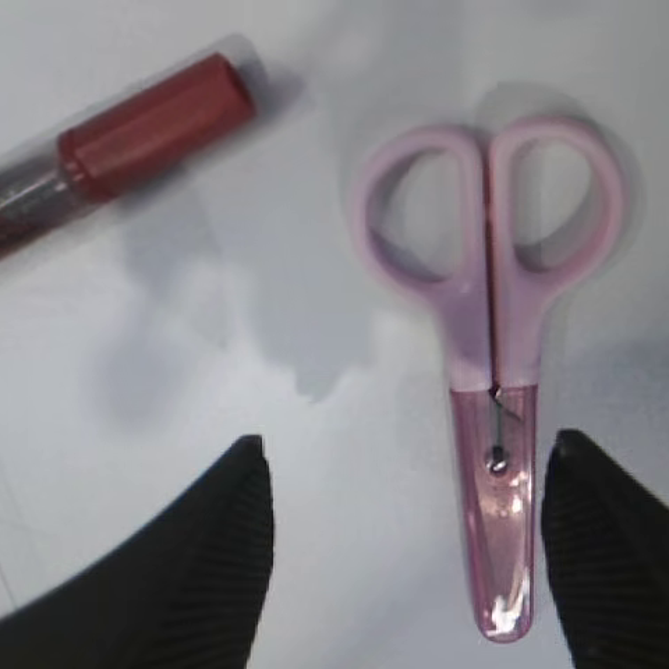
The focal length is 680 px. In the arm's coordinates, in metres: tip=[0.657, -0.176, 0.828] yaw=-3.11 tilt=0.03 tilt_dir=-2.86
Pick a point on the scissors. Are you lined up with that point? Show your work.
Scissors: pixel (491, 305)
Where the gripper would land: (400, 370)
Offset right in the image ≈ 0.019 m
Offset up in the image ≈ 0.015 m
Image right, in the arm's axes = (cos(yaw), sin(yaw)) = (cos(-3.11), sin(-3.11)) = (-1.000, -0.032)
Image up, in the arm's axes = (-sin(yaw), cos(yaw)) = (0.032, -1.000)
Move = offset right × image right + offset up × image up = 0.019 × (-1.000, -0.032) + 0.015 × (0.032, -1.000) = (-0.019, -0.016) m
Goal = tip + move = (0.657, -0.176) + (-0.019, -0.016) = (0.638, -0.192) m
Length of the move = √((-0.019)² + (-0.016)²) = 0.025 m
Lined up (within 0.02 m)? 0.025 ≥ 0.02, so no
